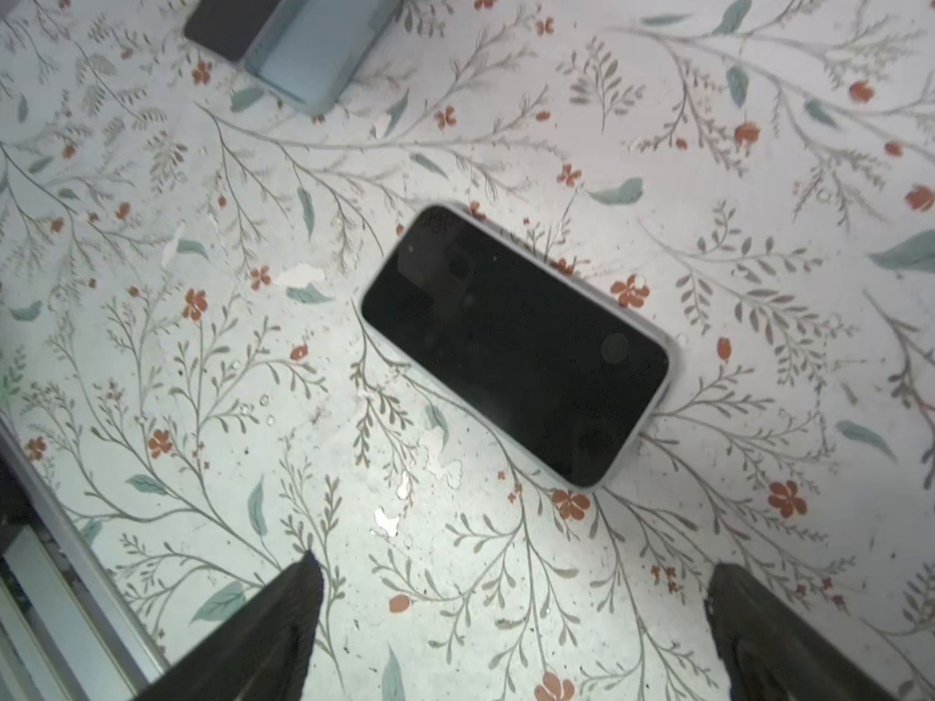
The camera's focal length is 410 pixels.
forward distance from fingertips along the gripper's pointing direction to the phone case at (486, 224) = 16.5 centimeters
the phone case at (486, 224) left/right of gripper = Left
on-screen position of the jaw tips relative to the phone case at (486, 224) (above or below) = Below
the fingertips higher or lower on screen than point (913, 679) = Higher
